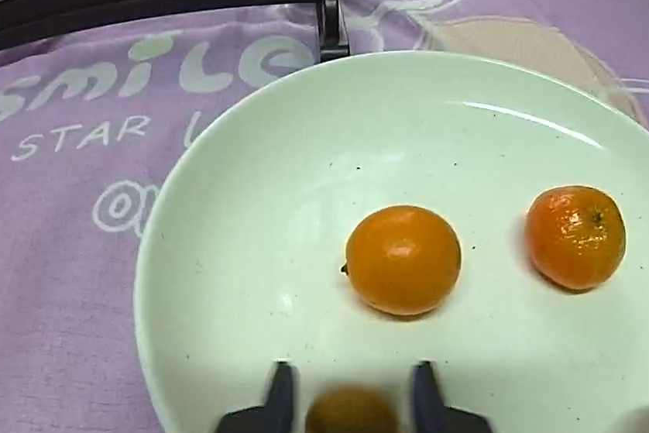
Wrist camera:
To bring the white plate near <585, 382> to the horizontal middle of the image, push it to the left.
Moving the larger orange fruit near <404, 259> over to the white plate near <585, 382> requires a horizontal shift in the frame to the right.
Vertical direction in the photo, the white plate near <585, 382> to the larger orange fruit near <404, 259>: up.
